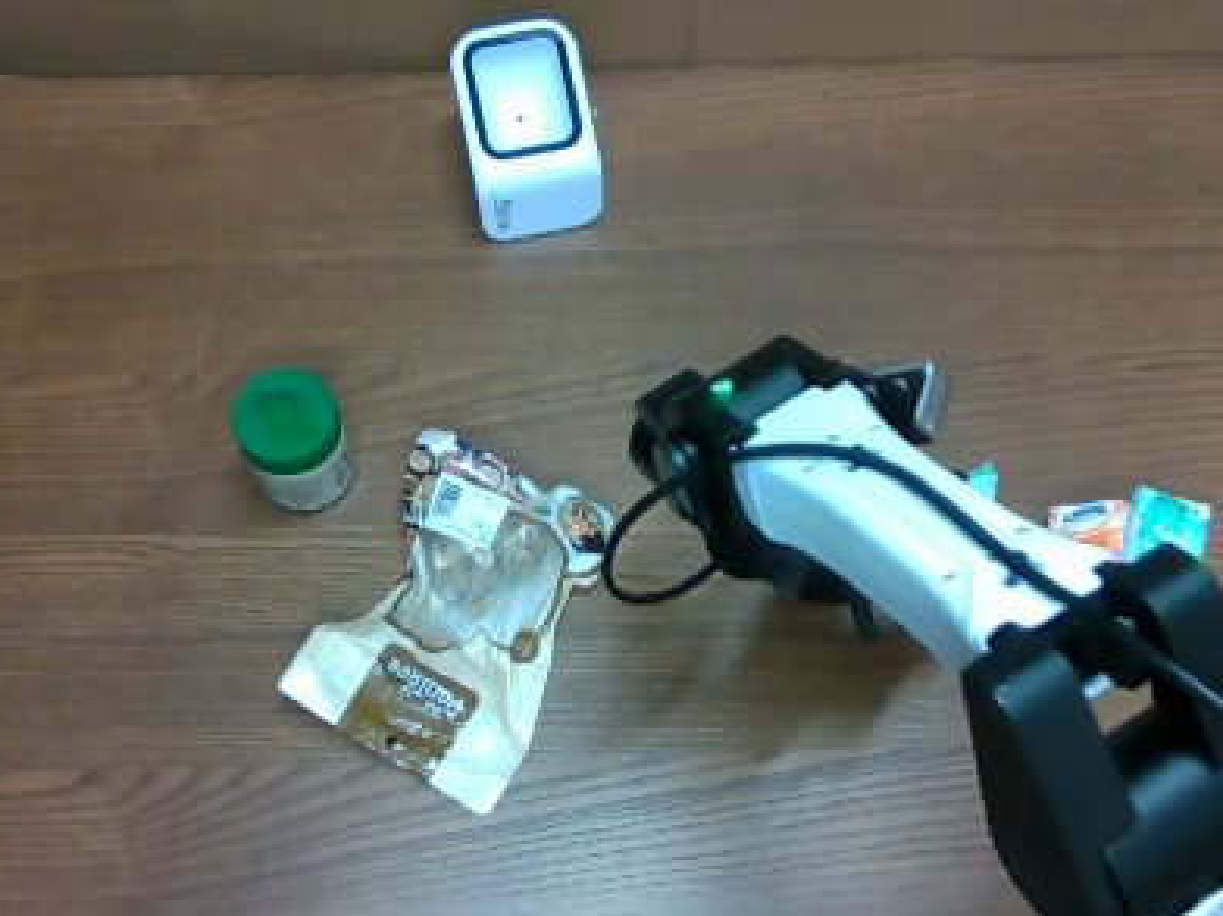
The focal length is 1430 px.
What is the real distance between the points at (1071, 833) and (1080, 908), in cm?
3.8
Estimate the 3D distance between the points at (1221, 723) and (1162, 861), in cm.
5.2
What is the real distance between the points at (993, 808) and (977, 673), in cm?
7.0
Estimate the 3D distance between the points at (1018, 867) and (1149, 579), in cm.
12.2
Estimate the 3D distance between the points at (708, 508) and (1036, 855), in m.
0.226
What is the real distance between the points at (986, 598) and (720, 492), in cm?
16.9
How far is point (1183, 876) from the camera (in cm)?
49.9
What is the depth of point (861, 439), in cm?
60.1
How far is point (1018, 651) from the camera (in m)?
0.486
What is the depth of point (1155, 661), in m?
0.530
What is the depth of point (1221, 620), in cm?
49.0
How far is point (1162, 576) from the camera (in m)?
0.490
